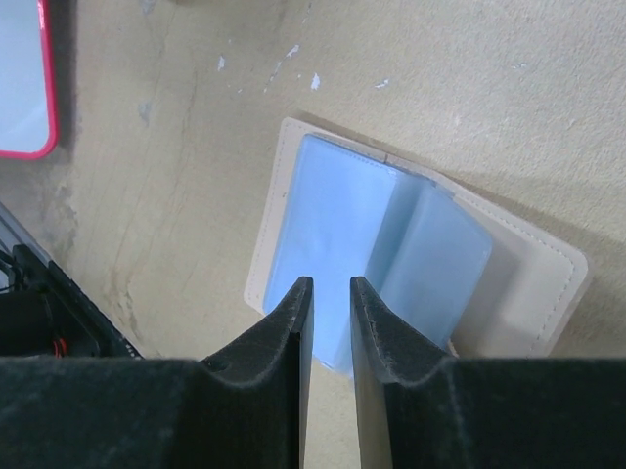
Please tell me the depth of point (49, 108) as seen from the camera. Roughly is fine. Approximately 14 in.
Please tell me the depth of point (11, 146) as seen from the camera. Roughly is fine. Approximately 14 in.
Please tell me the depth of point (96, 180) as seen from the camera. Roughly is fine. Approximately 14 in.
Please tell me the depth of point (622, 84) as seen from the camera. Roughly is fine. Approximately 5 in.
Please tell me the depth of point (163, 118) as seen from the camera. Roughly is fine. Approximately 11 in.
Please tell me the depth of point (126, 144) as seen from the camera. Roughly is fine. Approximately 12 in.
